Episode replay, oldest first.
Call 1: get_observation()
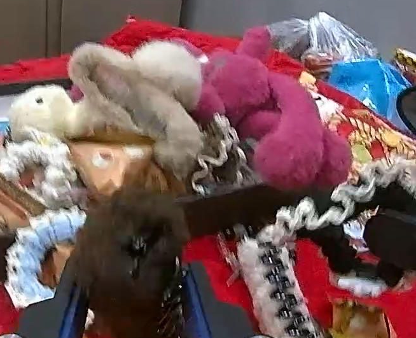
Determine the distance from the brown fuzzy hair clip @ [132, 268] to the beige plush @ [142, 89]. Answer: ~7.1 in.
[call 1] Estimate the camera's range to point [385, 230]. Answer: ~5.2 in.
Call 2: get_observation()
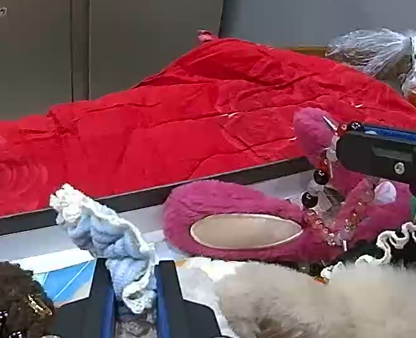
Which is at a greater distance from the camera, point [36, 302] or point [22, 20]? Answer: Point [22, 20].
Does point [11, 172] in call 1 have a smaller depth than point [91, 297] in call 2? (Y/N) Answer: N.
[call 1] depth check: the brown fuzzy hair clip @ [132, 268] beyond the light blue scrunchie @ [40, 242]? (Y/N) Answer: N.
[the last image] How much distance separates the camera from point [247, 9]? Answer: ~48.3 in.
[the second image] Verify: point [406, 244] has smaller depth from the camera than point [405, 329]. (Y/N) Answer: N.
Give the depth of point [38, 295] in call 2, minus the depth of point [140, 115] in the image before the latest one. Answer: -4.2 in.
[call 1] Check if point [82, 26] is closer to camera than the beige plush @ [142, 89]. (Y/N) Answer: N.
